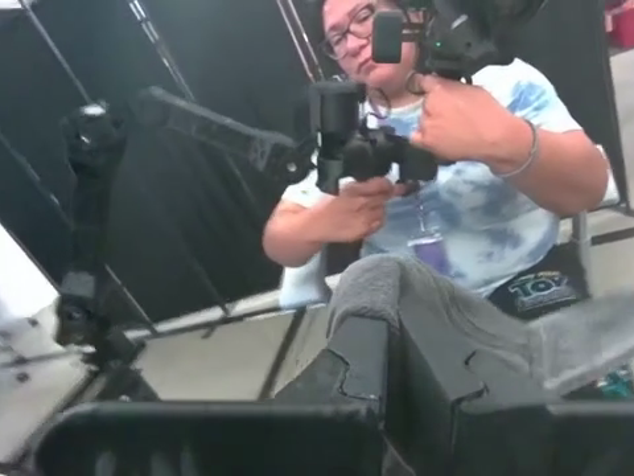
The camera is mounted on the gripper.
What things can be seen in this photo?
Person, glasses, black handheld devices, wristband, lanyard badge, grey cloth, black jointed arm, dark curtains, gripper jaws

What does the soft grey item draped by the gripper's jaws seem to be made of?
Fabric

What's the distance between the spot near 381,298 and the spot at 5,126, in metres? A rough figure will do. Leave out the unit.
2.7

Are the camera and the spot at 157,255 separated by more than 5 metres?
No.

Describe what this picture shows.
A seated person in glasses and a blue and white tie-dye shirt holds black handheld equipment in front of dark curtains, with a grey cloth item at the gripper in the foreground.

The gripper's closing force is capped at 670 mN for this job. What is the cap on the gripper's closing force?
The closing force is capped at 670 mN.

Tell me the distance between the spot at 9,31 and the spot at 519,249. Give it in metres. A rough figure will do. Leave out the unit.
2.3

What's the z-distance of the spot near 381,298 from the camera, in metres? A rough figure will do. Leave out the unit.
0.1

